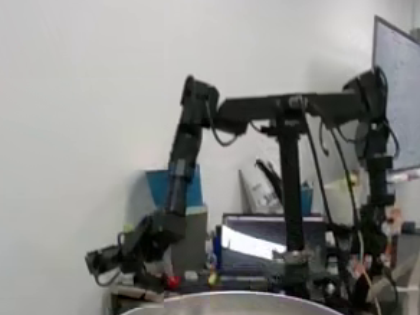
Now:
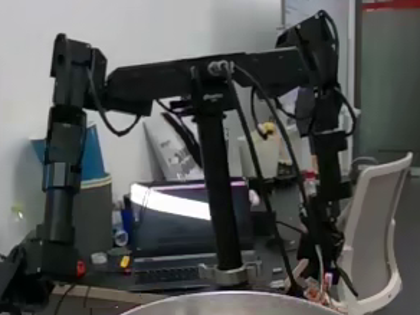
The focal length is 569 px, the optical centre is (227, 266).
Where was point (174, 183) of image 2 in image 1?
[259, 215]
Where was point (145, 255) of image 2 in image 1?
[230, 274]
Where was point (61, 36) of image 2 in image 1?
[190, 77]
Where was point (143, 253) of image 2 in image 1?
[228, 273]
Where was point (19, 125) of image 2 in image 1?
[136, 159]
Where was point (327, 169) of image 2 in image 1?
[376, 183]
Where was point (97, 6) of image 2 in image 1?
[207, 67]
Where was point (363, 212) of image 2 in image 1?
out of view
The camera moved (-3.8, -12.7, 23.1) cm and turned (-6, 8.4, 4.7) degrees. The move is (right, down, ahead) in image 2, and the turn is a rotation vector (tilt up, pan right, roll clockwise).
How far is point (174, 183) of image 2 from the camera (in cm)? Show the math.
In image 1: (259, 215)
Lens distortion: small
Without the rotation = (259, 215) rotated by (6, -8.4, -4.7) degrees = (168, 155)
Shift in y = 155 - 183 = -28 px
Pixels from centre = 155 - 266 = -111 px
Depth = (focal length · move down - pixels from centre · move ahead) / shift = (569 · (-12.7) - (-111) · 23.1) / (-28) = (-7226.3 - (-2564.1)) / (-28) = -4662.2 / (-28) = 166.5 cm
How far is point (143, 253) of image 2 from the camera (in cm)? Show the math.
In image 1: (228, 273)
Lens distortion: small
Without the rotation = (228, 273) rotated by (6, -8.4, -4.7) degrees = (142, 216)
Shift in y = 216 - 253 = -37 px
Pixels from centre = 216 - 266 = -50 px
Depth = (focal length · move down - pixels from centre · move ahead) / shift = (569 · (-12.7) - (-50) · 23.1) / (-37) = (-7226.3 - (-1155)) / (-37) = -6071.3 / (-37) = 164.1 cm
